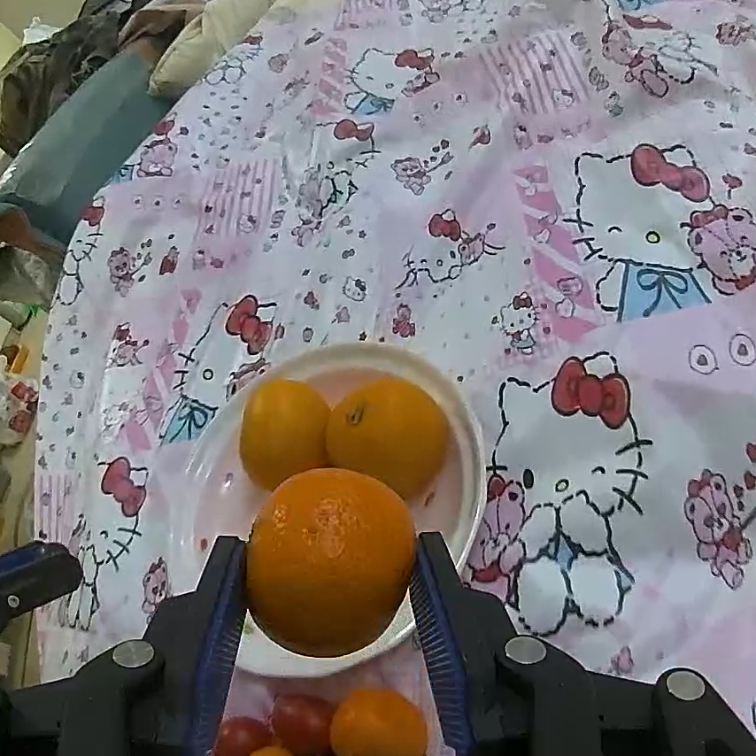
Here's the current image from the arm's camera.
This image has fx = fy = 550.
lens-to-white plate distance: 346 mm
